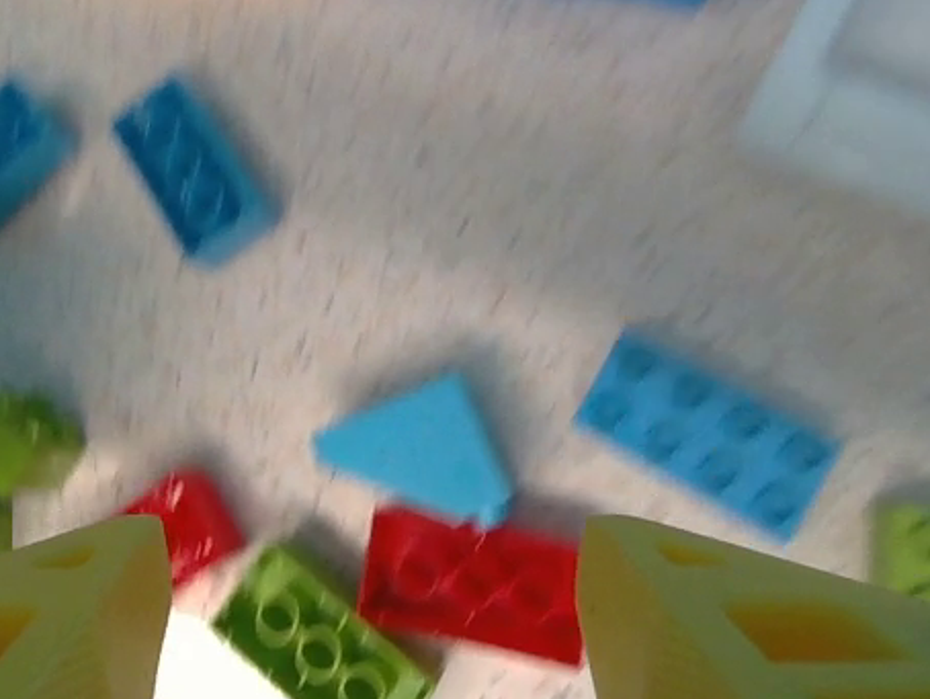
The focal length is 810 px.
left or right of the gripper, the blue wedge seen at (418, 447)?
right
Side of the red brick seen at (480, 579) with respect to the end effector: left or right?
right
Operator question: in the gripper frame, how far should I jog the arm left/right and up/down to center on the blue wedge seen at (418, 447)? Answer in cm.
right 1 cm, down 8 cm
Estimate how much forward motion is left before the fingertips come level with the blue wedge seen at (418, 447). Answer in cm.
roughly 11 cm
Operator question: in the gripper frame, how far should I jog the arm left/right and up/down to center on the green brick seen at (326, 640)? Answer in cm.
left 1 cm, down 13 cm
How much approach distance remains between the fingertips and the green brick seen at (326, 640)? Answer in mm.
roughly 92 mm
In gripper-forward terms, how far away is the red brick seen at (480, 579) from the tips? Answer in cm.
roughly 9 cm
